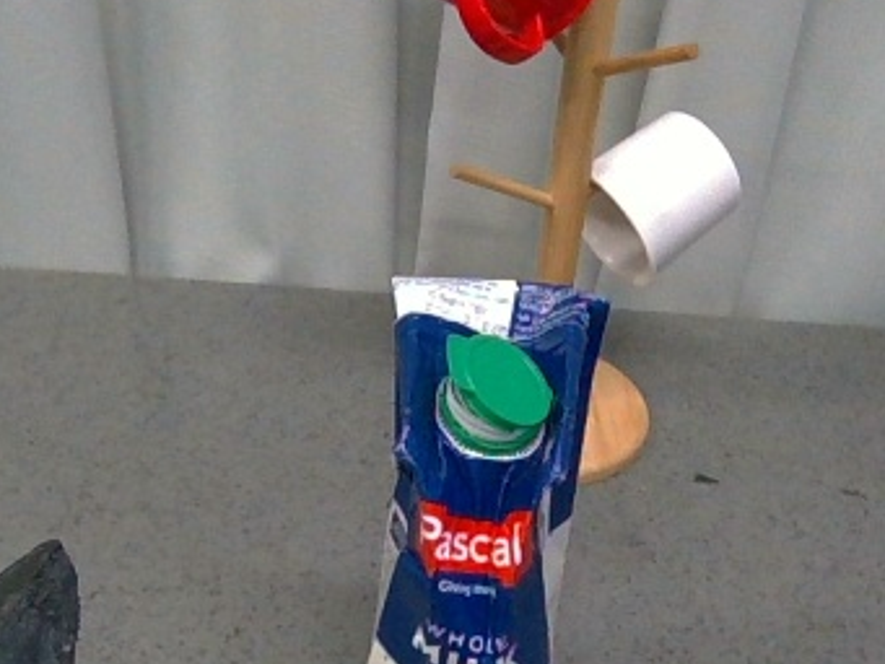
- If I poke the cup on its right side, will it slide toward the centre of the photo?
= yes
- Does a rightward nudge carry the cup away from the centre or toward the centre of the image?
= away from the centre
